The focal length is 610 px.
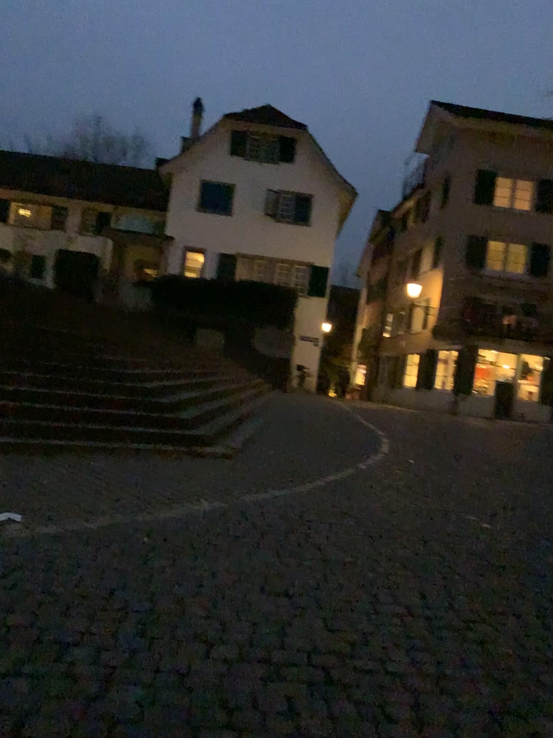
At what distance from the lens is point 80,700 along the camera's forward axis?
217 centimetres

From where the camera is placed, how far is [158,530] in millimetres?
4387

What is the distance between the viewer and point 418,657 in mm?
2814

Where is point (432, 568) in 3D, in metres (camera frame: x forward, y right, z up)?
(4.16, 1.06, -1.41)

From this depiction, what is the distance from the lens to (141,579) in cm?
340

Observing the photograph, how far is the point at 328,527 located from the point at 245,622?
201cm

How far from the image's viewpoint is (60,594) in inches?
121

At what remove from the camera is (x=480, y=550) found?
4648 millimetres

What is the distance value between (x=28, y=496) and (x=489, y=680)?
3598 millimetres

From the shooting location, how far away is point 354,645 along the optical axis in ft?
9.40

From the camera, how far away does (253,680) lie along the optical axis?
96.2 inches

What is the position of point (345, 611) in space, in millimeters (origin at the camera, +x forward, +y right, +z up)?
(3260, 374, -1332)

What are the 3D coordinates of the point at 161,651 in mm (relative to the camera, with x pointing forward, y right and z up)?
(2596, -484, -1232)

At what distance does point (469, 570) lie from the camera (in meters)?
4.17
